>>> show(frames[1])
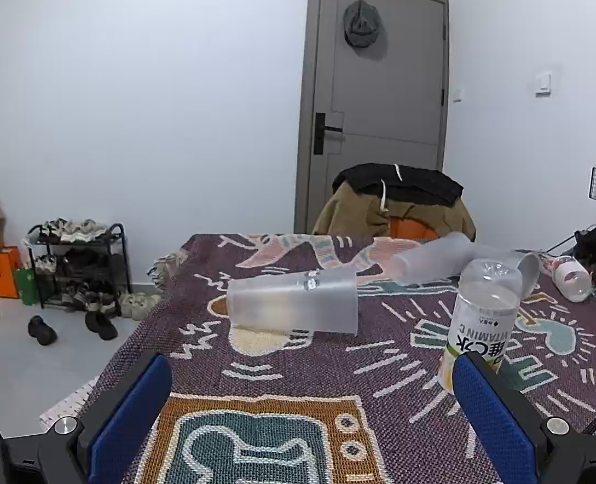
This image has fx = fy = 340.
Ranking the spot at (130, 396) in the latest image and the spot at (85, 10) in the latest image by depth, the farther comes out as the spot at (85, 10) in the latest image.
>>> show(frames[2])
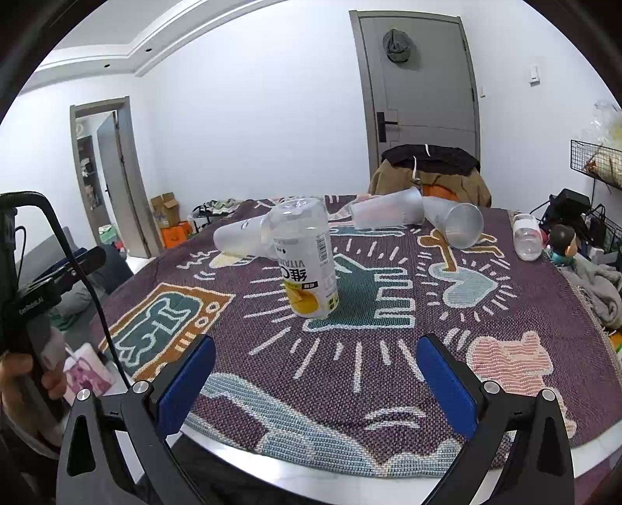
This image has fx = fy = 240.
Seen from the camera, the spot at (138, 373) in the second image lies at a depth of 0.21 m.
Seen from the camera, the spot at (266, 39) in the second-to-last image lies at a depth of 1.63 m.
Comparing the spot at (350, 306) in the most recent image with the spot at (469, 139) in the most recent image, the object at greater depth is the spot at (469, 139) in the most recent image.
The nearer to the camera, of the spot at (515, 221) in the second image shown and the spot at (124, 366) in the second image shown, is the spot at (124, 366) in the second image shown.
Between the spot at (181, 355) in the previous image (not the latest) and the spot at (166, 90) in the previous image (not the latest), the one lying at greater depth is the spot at (166, 90) in the previous image (not the latest).
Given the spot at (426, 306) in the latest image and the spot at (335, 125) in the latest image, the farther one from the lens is the spot at (335, 125) in the latest image.
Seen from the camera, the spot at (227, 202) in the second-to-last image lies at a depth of 1.87 m.
